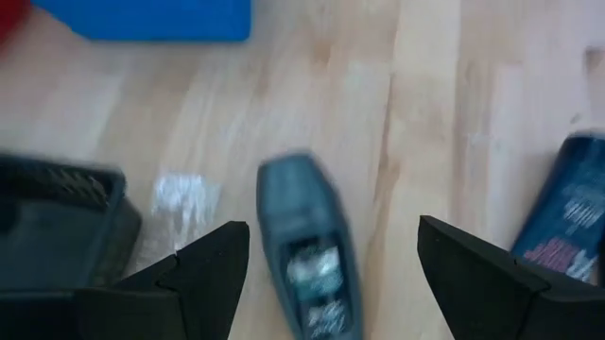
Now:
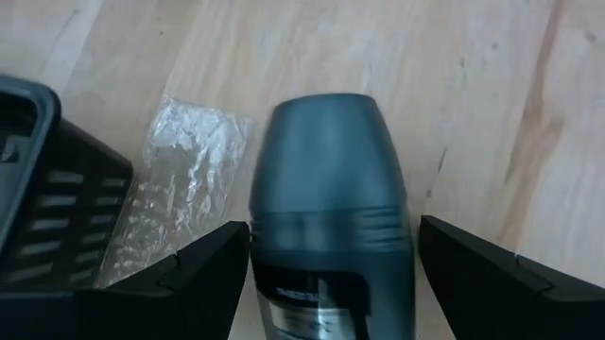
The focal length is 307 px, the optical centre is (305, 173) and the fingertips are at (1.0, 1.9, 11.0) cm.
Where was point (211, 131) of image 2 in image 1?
[196, 191]
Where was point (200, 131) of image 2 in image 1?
[188, 192]
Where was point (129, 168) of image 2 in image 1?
[140, 218]
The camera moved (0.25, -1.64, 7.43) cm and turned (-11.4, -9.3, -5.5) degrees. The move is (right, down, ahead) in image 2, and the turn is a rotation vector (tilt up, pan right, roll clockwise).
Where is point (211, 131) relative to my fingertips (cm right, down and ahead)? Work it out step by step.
Same point in image 1: (196, 191)
Lens distortion: small
Without the rotation = (196, 191) rotated by (11.4, 9.3, 5.5) degrees = (250, 122)
Parallax in x = 250 − 211 = 39 px
Pixels from centre = 250 − 305 = -55 px
Depth = (focal length × move right − pixels from centre × move ahead) ÷ parallax = (307 × 0.25 − (-55) × 7.43) ÷ 39 = (76.75 − (-408.65)) ÷ 39 = 485.4 ÷ 39 = 12.4 cm
Right of the camera = (x − centre x) × depth ÷ focal length = (211 − 305) × 12.4 ÷ 307 = -3.8 cm
Down from the camera = (y − centre y) × depth ÷ focal length = (131 − 173) × 12.4 ÷ 307 = -1.7 cm
From the fingertips = (right, down, depth) − fingertips = (-3.8, -1.7, 12.4) − (1.0, 1.9, 11.0) = (-4.8, -3.6, 1.4) cm
Between the fingers? no
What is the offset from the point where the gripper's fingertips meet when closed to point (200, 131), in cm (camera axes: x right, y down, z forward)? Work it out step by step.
Same point in image 1: (188, 192)
Lens distortion: small
Without the rotation = (188, 192) rotated by (11.4, 9.3, 5.5) degrees = (243, 123)
Parallax in x = 243 − 200 = 43 px
Pixels from centre = 243 − 305 = -62 px
Depth = (focal length × move right − pixels from centre × move ahead) ÷ parallax = (307 × 0.25 − (-62) × 7.43) ÷ 43 = (76.75 − (-460.66)) ÷ 43 = 537.41 ÷ 43 = 12.5 cm
Right of the camera = (x − centre x) × depth ÷ focal length = (200 − 305) × 12.5 ÷ 307 = -4.3 cm
Down from the camera = (y − centre y) × depth ÷ focal length = (131 − 173) × 12.5 ÷ 307 = -1.7 cm
From the fingertips = (right, down, depth) − fingertips = (-4.3, -1.7, 12.5) − (1.0, 1.9, 11.0) = (-5.3, -3.6, 1.5) cm
Between the fingers? no
